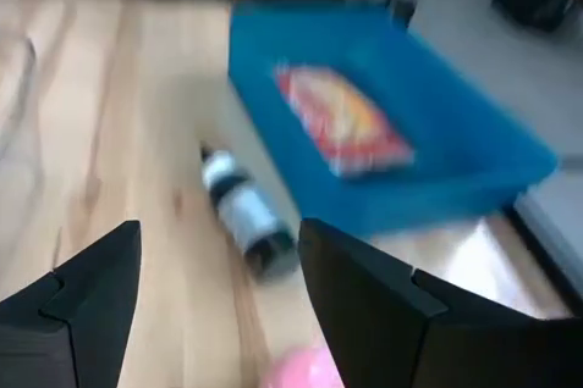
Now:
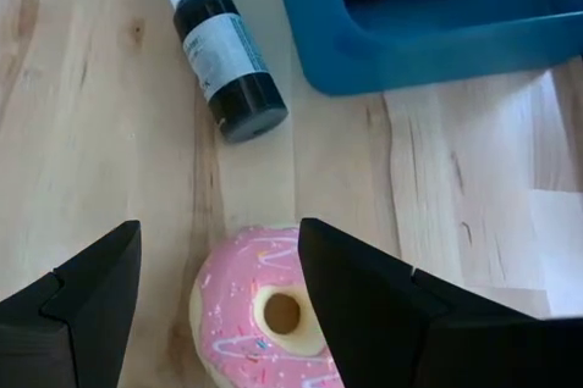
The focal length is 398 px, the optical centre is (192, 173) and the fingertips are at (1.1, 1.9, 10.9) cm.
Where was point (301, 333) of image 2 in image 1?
out of view
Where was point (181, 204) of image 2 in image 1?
[228, 336]
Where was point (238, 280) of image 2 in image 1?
out of view
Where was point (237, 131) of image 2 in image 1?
[269, 271]
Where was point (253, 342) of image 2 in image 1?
out of view
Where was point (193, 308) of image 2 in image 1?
out of view
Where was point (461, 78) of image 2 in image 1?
[422, 226]
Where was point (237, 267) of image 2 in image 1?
[291, 380]
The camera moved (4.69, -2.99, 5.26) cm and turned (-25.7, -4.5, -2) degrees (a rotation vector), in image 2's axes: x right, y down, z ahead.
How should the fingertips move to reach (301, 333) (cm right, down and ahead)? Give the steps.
Match in image 1: out of view, so can't triangulate
Depth by eye ≈ 16.8 cm
Right of the camera = (x − centre x) × depth / focal length = (301 − 192) × 16.8 / 398 = 4.6 cm
Down from the camera = (y − centre y) × depth / focal length = (333 − 173) × 16.8 / 398 = 6.8 cm
Offset = (right, down, depth) − fingertips = (4.6, 6.8, 16.8) − (1.1, 1.9, 10.9) = (3.5, 4.9, 5.9) cm
Between the fingers? no
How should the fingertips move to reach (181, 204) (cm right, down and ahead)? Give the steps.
Match in image 1: (228, 336)
Lens distortion: small
Corrected for the turn = (228, 336) rotated by (25.7, 4.5, 2) degrees = (254, 151)
Shift in x = 254 − 181 = 73 px
Pixels from centre = 254 − 192 = 62 px
Depth = (focal length × move right − pixels from centre × move ahead) / shift = (398 × 4.69 − 62 × 5.26) / 73 = (1866.62 − 326.12) / 73 = 1540.5 / 73 = 21.1 cm
Right of the camera = (x − centre x) × depth / focal length = (181 − 192) × 21.1 / 398 = -0.6 cm
Down from the camera = (y − centre y) × depth / focal length = (204 − 173) × 21.1 / 398 = 1.6 cm
Offset = (right, down, depth) − fingertips = (-0.6, 1.6, 21.1) − (1.1, 1.9, 10.9) = (-1.7, -0.3, 10.2) cm
Between the fingers? no
